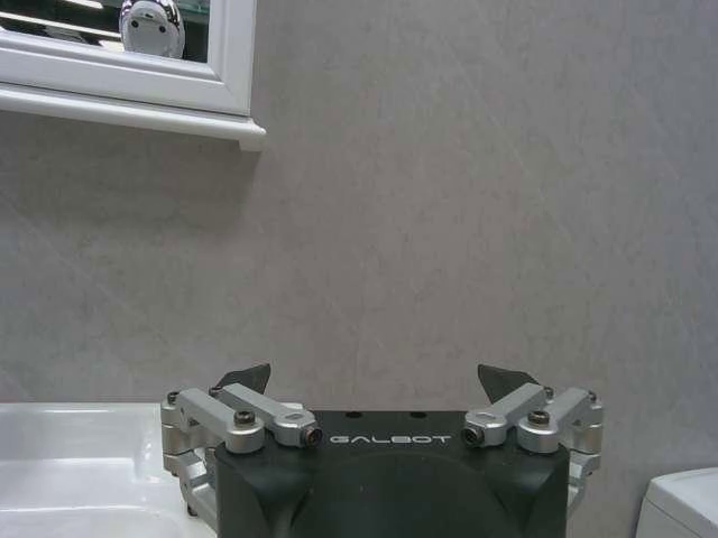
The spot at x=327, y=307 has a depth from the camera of 25.9 inches.
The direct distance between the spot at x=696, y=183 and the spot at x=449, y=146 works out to 19.4 inches.
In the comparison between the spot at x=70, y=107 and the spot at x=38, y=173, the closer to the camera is the spot at x=70, y=107.
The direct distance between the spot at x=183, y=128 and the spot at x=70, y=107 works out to 4.3 inches.
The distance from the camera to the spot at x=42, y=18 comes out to 18.3 inches.
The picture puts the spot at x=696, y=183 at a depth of 30.8 inches.
